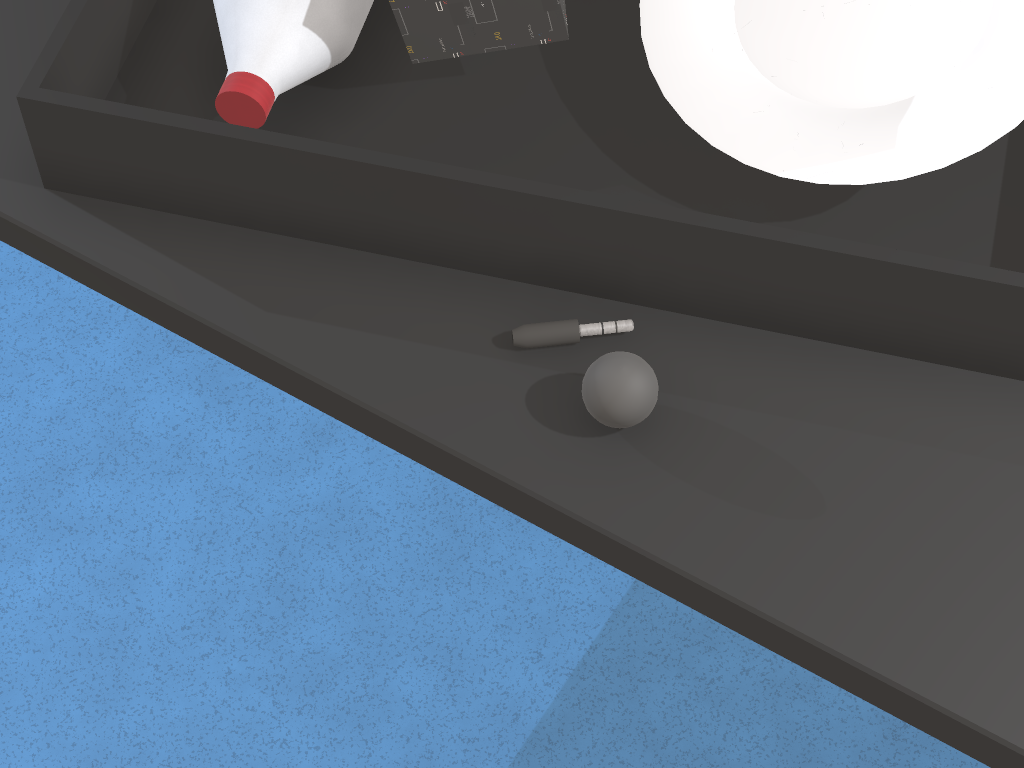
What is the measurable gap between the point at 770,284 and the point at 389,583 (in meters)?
0.755

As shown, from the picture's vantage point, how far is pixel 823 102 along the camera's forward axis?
106.0cm

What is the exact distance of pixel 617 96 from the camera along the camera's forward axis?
1.138 metres

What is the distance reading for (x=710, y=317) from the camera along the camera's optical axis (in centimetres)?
104.2

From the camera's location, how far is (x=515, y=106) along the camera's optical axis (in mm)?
1134

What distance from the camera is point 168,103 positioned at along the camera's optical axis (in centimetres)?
113.7

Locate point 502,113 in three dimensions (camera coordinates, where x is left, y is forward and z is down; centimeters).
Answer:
(0.6, 113.1, -16.0)

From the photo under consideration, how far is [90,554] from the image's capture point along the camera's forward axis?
170.3 cm

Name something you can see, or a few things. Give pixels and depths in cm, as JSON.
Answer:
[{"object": "ball", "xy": [620, 389], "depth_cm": 97.2}]

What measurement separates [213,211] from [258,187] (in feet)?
0.136

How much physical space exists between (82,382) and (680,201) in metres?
0.889

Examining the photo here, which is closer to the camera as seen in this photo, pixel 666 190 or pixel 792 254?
pixel 792 254

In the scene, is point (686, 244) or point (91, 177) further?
point (91, 177)

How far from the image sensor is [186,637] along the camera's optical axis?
1.654 metres

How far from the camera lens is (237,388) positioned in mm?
1809

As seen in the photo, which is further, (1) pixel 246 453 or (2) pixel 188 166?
(1) pixel 246 453

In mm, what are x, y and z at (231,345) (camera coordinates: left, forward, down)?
(154, 1046, -21)

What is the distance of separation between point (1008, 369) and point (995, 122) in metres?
0.132
